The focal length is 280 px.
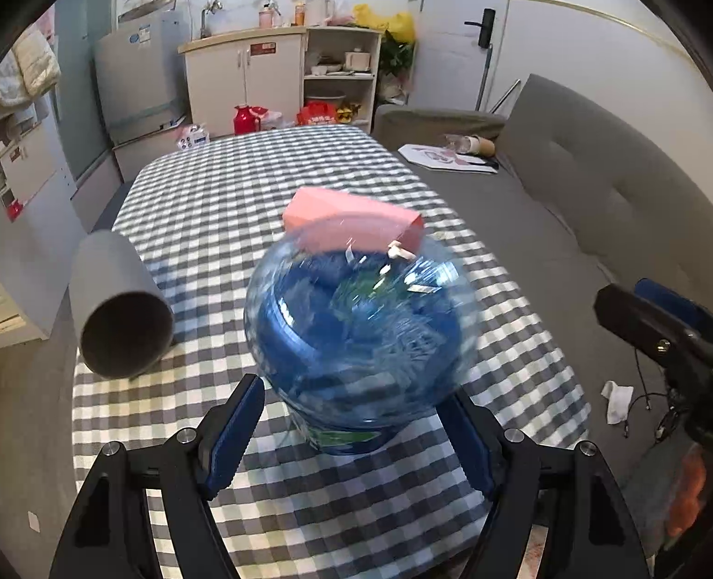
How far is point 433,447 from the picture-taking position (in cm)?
14.5

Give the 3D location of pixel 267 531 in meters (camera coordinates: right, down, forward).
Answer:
(-0.047, 0.128, 0.104)

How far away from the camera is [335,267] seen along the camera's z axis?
3.40 inches

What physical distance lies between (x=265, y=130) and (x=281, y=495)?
1.630m

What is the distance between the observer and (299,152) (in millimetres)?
375

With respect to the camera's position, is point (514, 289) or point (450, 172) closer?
point (514, 289)

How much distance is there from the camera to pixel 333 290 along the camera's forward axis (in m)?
0.082

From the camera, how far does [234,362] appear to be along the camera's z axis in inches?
6.64

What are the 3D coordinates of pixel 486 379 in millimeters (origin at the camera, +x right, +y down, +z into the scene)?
(91, 62, 176)

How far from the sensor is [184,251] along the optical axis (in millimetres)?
229

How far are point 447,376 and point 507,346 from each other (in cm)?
15.0

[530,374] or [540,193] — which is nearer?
[530,374]

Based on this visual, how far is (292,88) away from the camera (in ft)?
4.595

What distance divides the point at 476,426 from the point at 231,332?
164 mm

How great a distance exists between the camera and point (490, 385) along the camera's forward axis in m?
0.174

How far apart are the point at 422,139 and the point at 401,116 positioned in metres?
0.128

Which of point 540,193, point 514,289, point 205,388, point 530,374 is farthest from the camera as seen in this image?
point 540,193

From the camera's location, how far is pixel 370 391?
0.071m

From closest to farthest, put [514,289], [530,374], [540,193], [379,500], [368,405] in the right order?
[368,405]
[379,500]
[530,374]
[514,289]
[540,193]

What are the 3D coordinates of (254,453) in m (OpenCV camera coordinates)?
(-0.058, 0.092, 0.133)

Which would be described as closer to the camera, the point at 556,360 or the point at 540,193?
the point at 556,360

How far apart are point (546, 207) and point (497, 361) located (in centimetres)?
89.5

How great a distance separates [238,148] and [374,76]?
5.569 ft
